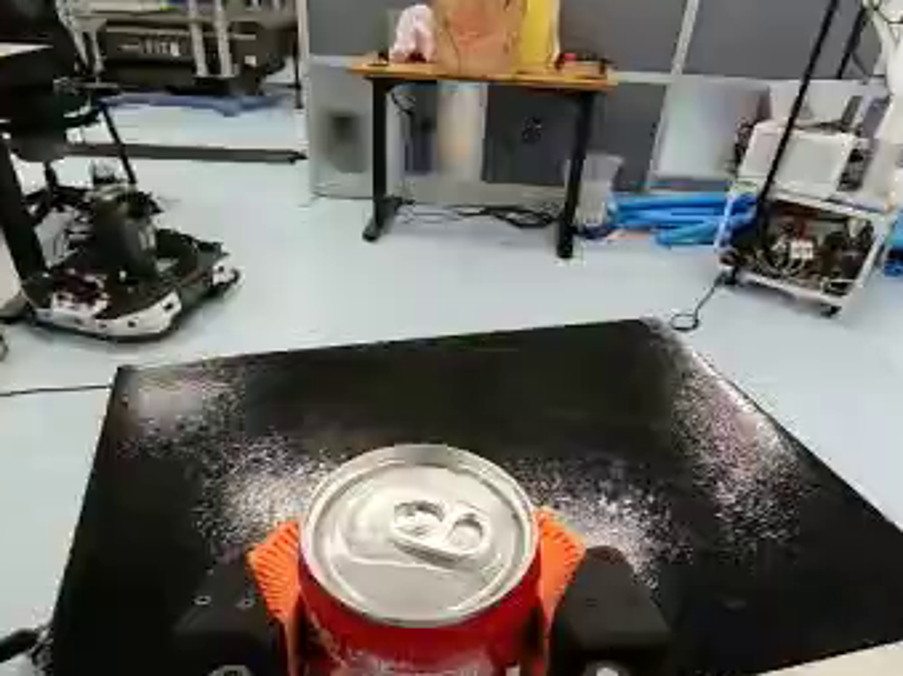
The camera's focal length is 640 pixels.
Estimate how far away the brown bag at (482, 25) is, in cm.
234.2
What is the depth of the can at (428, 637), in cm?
14.4
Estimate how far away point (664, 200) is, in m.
3.00
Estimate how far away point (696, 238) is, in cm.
297.5
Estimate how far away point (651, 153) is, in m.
3.01
